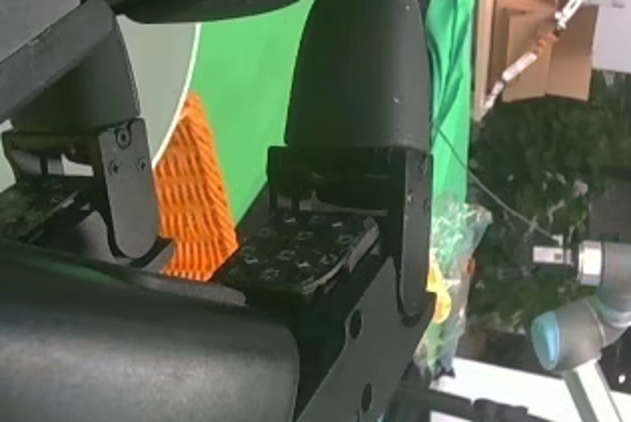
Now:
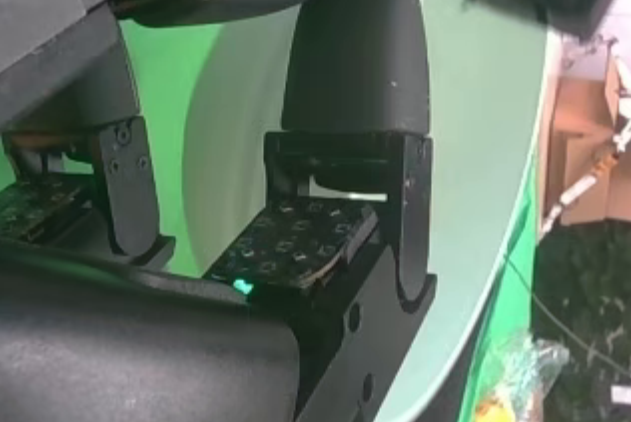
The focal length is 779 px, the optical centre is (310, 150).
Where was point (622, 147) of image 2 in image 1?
[563, 23]
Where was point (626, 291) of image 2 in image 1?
[567, 166]
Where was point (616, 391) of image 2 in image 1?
[537, 251]
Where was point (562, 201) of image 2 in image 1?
[503, 77]
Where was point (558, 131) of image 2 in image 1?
[501, 8]
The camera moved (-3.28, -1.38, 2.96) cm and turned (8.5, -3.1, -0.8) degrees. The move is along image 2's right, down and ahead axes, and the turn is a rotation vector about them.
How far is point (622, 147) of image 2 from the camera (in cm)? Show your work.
Same point in image 1: (563, 23)
Lens distortion: small
Corrected for the turn = (563, 23) rotated by (-8.5, 3.1, 0.8) degrees = (608, 142)
Parallax in x = 608 − 622 = -14 px
Pixels from centre = 608 − 310 = 298 px
Depth = (focal length × move right − pixels from centre × move ahead) ÷ parallax = (779 × (-3.28) − 298 × 2.96) ÷ (-14) = (-2555.12 − 882.08) ÷ (-14) = -3437.2 ÷ (-14) = 245.5 cm
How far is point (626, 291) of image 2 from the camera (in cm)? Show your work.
Same point in image 1: (567, 166)
Lens distortion: small
Corrected for the turn = (567, 166) rotated by (-8.5, 3.1, 0.8) degrees = (618, 288)
Parallax in x = 618 − 626 = -8 px, too small to triangulate
Depth ≈ 494.6 cm
